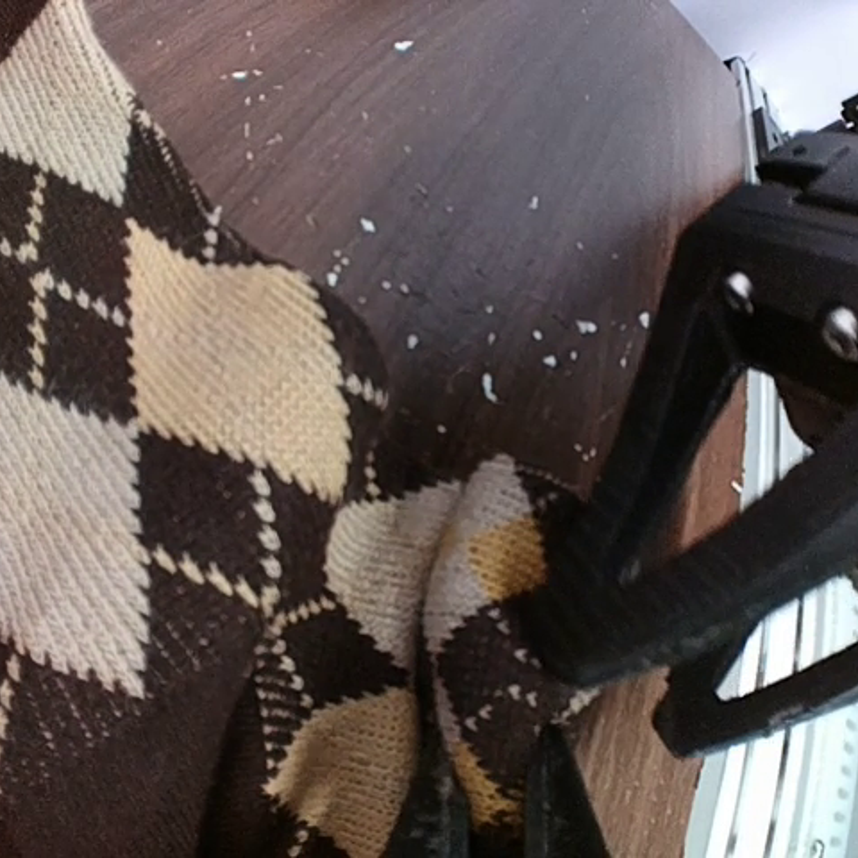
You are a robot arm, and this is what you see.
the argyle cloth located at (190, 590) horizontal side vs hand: left
